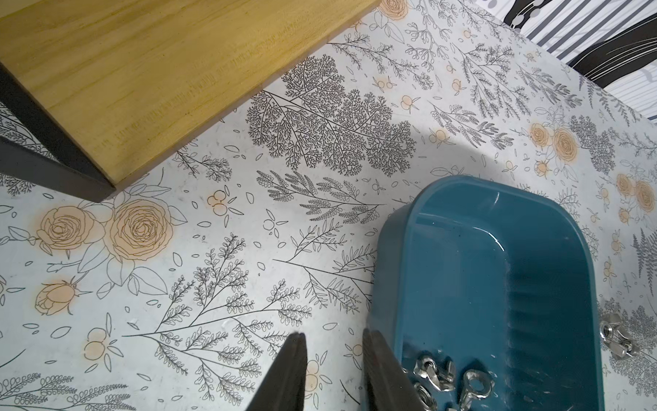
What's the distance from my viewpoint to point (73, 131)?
15.5 centimetres
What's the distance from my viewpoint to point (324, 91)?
21.8 centimetres
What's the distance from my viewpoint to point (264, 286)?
18.3 centimetres
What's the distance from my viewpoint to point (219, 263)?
17.7 centimetres
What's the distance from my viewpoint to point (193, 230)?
17.5 centimetres
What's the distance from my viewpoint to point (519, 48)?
29.7 centimetres
